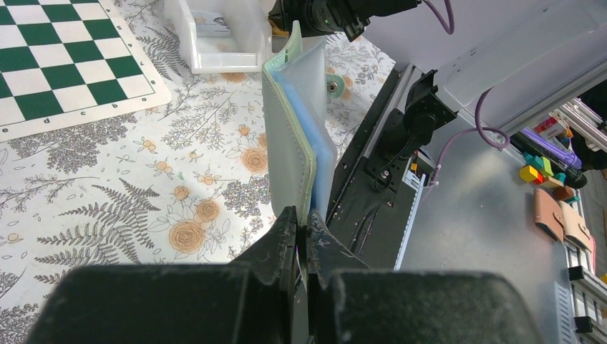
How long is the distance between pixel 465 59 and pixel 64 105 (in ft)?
1.735

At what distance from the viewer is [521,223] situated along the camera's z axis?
2.148 ft

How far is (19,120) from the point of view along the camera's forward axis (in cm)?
34.6

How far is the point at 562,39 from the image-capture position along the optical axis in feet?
1.132

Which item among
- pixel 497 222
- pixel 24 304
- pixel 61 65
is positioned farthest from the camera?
pixel 497 222

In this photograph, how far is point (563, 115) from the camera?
3.401 feet

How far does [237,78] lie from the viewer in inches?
20.28

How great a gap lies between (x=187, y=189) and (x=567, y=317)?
713 mm

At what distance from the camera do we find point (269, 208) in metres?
0.424

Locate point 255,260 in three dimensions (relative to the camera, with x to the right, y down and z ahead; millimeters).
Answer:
(-13, 23, 82)

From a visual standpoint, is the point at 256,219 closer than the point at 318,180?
No

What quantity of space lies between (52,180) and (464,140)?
0.758 metres

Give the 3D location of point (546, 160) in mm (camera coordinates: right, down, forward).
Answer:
(613, -38, 772)

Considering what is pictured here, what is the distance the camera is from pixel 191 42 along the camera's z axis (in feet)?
1.425

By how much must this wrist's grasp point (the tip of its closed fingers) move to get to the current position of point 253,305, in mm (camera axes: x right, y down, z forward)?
(-5, -1, -108)

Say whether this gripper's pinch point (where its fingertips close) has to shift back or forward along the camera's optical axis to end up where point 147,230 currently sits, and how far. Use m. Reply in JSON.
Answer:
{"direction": "forward", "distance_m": 0.199}

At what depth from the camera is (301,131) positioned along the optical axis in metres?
0.124

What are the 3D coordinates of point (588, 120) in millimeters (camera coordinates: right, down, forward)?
(999, -192, 1071)

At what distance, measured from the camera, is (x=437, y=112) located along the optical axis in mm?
469

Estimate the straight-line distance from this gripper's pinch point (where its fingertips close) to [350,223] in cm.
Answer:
33.0

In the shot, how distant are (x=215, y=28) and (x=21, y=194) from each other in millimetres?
382

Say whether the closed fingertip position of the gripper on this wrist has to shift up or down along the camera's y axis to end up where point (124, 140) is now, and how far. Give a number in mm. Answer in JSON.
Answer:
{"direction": "up", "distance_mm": 62}

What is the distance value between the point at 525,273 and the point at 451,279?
706mm

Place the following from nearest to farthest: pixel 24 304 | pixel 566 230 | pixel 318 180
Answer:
1. pixel 318 180
2. pixel 24 304
3. pixel 566 230

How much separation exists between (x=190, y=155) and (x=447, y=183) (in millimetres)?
483

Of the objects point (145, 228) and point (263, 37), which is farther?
point (263, 37)

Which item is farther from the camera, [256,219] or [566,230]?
[566,230]
